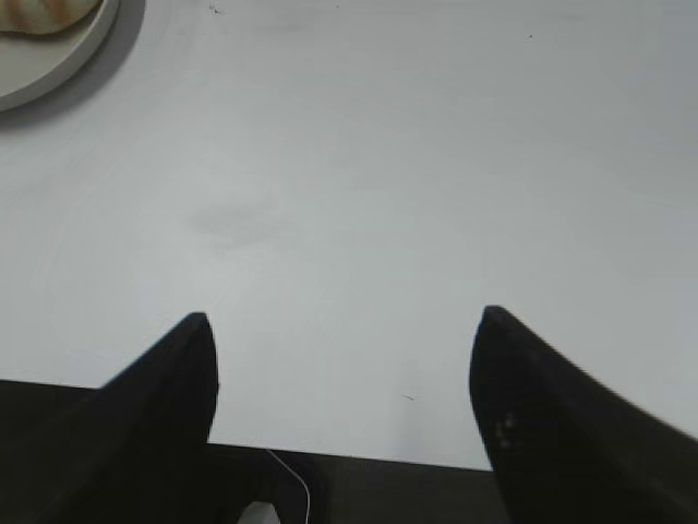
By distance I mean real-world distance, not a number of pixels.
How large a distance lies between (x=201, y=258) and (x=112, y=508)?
10.98 inches

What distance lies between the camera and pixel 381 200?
346 millimetres

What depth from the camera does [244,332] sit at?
32.8cm

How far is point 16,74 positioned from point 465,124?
0.305 meters

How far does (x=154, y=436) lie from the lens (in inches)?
3.37

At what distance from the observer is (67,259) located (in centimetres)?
34.3

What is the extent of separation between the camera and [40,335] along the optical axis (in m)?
0.331

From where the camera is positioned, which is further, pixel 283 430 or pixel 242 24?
pixel 242 24

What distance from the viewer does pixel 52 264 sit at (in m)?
0.342

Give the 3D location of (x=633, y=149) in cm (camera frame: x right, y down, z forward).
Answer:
(18.3, -6.0, 35.0)

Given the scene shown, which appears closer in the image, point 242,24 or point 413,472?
point 413,472

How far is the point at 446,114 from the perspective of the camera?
1.178ft

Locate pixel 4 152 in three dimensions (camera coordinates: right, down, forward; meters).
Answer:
(-0.232, -0.060, 0.361)

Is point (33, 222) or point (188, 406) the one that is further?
point (33, 222)

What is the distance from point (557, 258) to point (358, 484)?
0.593ft

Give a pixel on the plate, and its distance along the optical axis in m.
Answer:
(44, 68), 0.367 m

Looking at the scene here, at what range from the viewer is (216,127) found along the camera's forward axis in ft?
1.186

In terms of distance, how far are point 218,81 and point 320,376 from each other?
0.687 ft
